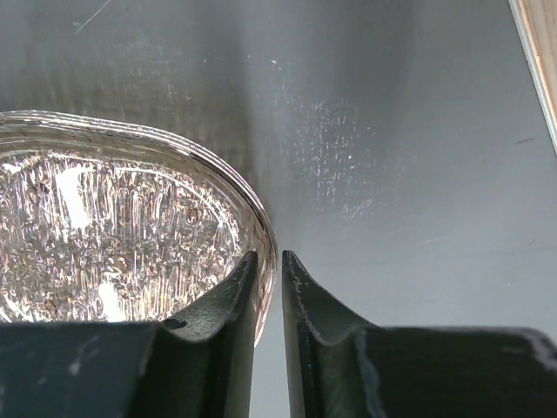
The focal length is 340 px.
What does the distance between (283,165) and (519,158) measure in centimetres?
11.5

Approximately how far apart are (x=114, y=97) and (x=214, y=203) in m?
0.058

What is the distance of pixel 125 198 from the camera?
0.146 m

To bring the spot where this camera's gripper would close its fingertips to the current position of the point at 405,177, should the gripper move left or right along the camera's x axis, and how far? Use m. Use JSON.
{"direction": "right", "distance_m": 0.065}

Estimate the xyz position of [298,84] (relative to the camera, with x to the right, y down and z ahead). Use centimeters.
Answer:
(0.8, -5.2, 13.9)

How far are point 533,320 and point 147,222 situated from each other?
0.247 m

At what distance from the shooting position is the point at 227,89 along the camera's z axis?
137 millimetres

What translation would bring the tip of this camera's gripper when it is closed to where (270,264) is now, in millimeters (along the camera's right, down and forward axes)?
(-1, 7, 26)

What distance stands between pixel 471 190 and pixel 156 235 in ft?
0.508

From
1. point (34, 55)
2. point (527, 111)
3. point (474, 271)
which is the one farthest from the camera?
point (474, 271)

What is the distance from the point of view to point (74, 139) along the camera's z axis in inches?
5.26

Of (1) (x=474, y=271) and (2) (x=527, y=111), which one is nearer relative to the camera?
(2) (x=527, y=111)

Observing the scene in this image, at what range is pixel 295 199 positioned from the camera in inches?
6.47

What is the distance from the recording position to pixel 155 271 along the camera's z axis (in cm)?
16.2

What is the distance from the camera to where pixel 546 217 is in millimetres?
182

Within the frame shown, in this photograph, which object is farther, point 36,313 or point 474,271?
point 474,271

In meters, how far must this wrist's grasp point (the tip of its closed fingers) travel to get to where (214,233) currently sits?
0.028

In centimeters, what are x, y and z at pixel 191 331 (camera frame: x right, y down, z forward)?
(-1.7, 2.4, 6.7)

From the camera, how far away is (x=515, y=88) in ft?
0.481

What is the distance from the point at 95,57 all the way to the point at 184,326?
4.38 inches

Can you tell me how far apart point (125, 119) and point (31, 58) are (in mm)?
38

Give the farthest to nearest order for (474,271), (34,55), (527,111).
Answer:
(474,271) → (527,111) → (34,55)

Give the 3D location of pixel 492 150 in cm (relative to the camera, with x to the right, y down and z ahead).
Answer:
(10.2, -2.9, 16.0)

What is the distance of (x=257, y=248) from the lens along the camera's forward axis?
16.4 cm

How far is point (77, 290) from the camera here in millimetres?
163

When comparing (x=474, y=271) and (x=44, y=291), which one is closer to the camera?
(x=44, y=291)

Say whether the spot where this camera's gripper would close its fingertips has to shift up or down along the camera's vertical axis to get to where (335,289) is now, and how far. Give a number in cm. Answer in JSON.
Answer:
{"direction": "down", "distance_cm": 2.4}
